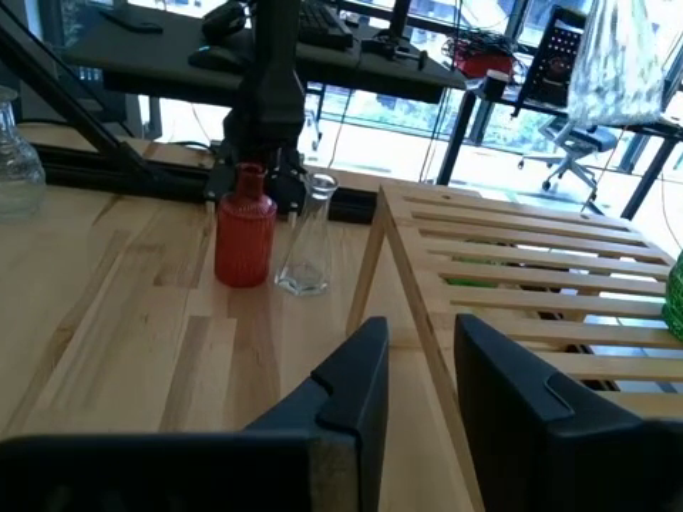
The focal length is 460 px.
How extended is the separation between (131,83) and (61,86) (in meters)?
0.392

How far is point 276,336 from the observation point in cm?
45.4

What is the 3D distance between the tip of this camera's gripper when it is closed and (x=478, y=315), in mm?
163

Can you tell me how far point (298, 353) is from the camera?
1.447ft

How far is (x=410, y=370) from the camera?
446 mm

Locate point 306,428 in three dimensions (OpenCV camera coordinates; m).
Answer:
(-0.004, 0.022, 0.058)

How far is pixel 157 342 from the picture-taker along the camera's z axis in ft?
1.385

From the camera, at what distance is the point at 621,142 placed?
3.329 m

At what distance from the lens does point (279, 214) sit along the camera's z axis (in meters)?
0.652

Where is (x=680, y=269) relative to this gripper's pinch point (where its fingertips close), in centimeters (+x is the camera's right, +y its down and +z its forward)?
(19.3, -1.0, 16.3)

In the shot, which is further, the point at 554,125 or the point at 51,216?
the point at 554,125

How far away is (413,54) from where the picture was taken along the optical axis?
3.662 feet

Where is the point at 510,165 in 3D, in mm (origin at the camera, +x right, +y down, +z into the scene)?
(1333, -711, 3532)

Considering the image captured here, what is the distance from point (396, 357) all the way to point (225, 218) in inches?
8.73

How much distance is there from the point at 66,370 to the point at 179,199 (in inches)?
11.87

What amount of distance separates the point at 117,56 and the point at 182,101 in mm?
134

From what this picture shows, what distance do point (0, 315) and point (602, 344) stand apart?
47.2 cm

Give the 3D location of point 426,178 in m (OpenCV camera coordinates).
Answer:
(0.568, -0.513, 3.023)

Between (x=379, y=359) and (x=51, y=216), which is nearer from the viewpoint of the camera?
(x=379, y=359)

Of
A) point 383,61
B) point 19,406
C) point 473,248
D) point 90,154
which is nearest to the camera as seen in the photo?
point 473,248

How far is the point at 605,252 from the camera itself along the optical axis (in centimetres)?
35.5

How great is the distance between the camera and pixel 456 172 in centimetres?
323.5

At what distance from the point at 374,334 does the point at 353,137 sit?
3415 millimetres

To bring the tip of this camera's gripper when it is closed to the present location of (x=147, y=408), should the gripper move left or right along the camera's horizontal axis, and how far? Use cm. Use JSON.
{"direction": "left", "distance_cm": 16.7}

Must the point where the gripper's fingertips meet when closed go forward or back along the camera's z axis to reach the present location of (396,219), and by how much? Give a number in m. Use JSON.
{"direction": "forward", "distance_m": 0.231}

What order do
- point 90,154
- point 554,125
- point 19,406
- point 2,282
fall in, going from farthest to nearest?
point 554,125, point 90,154, point 2,282, point 19,406

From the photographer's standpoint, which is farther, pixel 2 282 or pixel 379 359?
pixel 2 282
